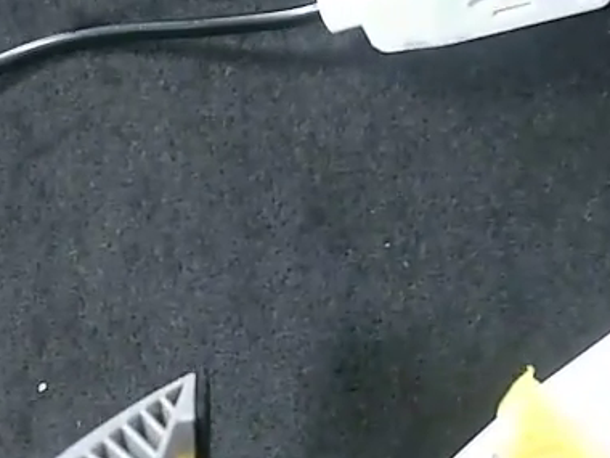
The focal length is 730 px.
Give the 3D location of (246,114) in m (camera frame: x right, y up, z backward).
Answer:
(-0.013, 0.026, -0.168)

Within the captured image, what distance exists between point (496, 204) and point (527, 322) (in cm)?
2.4

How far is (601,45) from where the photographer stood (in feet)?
0.508

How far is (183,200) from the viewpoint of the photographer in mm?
167

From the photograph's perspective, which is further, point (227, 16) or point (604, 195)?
point (227, 16)

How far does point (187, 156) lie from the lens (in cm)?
16.9

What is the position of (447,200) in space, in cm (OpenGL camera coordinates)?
(2.9, 0.6, -15.4)

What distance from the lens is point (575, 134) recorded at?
152 millimetres

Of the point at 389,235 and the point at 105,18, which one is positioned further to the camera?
the point at 105,18

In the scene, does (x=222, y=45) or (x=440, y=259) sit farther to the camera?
(x=222, y=45)

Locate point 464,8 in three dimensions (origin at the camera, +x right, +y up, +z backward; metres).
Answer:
(0.030, 0.041, -0.145)

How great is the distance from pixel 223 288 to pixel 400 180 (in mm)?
45

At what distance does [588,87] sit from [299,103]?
0.058 m

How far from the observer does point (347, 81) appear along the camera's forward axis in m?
0.164

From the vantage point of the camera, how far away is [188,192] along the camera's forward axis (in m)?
0.167

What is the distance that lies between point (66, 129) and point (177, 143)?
0.099ft

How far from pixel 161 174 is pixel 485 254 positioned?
2.93 inches

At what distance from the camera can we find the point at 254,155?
0.166m

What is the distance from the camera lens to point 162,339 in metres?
0.161

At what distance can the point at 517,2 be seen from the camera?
0.144 metres

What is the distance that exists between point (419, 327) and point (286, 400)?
0.032m
